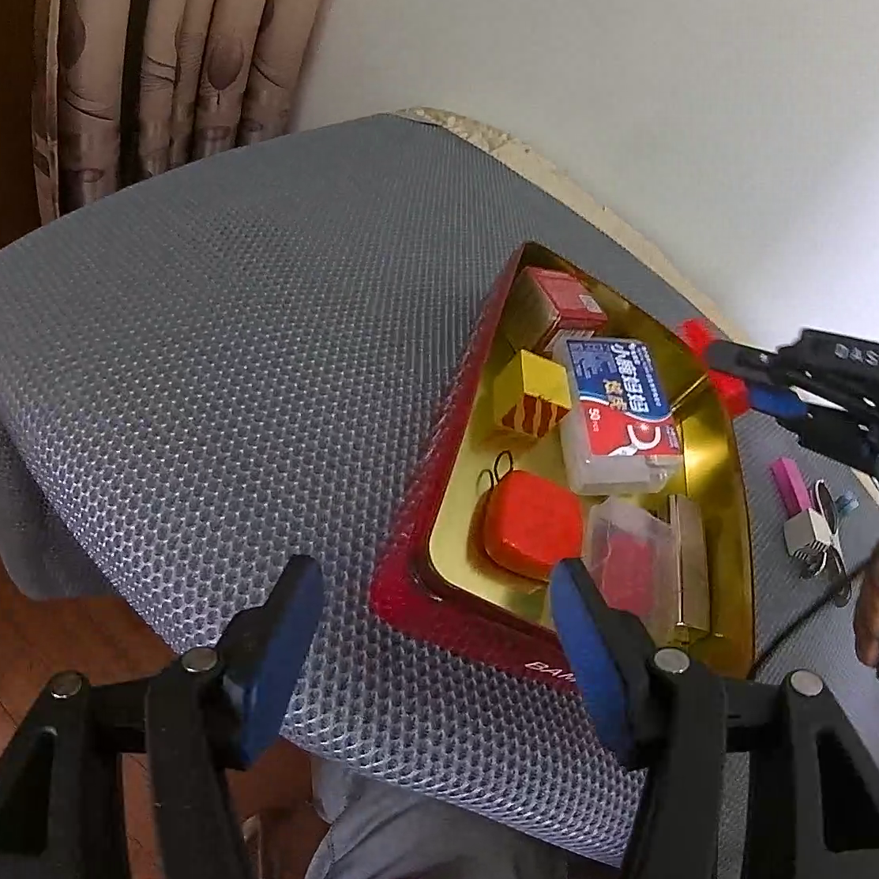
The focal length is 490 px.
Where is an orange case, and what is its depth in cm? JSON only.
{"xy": [530, 529], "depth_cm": 22.3}
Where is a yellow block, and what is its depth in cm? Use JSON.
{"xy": [534, 395], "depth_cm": 24.7}
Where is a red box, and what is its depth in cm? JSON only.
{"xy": [561, 300], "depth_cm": 28.1}
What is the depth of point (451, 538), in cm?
22.8
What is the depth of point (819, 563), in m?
0.324
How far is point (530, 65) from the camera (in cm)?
48.4
